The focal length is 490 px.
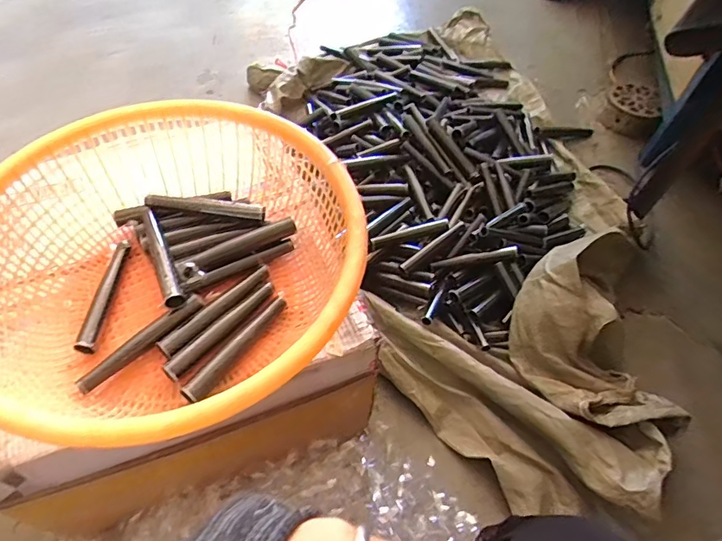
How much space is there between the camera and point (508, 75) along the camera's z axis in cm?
129.0

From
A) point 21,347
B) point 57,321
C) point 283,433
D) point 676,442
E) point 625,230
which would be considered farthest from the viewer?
point 625,230

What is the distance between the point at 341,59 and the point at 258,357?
0.997m

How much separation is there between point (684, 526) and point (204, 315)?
0.715 meters

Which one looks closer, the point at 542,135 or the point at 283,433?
the point at 283,433

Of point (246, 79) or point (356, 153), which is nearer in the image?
point (356, 153)

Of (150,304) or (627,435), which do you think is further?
(627,435)

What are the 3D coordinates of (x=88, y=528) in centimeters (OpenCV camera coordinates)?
(-34.8, 33.0, 59.1)

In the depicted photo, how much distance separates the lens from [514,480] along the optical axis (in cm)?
71.5

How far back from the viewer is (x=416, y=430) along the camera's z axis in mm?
781

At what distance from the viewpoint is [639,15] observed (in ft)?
4.534

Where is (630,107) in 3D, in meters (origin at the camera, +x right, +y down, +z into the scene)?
(0.614, -0.375, 1.185)

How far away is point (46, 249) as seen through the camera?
0.544m

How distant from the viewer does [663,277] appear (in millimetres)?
978

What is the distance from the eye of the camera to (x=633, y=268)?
3.216ft

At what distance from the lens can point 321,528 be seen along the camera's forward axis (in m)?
0.266

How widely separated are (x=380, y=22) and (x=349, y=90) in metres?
0.361

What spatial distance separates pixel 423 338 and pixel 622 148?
729mm

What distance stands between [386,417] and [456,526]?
0.178 metres

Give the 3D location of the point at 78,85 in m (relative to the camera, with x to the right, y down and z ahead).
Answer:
(-0.760, -0.499, 1.241)

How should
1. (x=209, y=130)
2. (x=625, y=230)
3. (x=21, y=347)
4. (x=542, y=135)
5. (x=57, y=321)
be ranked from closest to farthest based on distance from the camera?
(x=21, y=347) → (x=57, y=321) → (x=209, y=130) → (x=625, y=230) → (x=542, y=135)

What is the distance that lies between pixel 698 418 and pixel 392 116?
76.3 cm

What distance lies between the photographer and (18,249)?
511mm
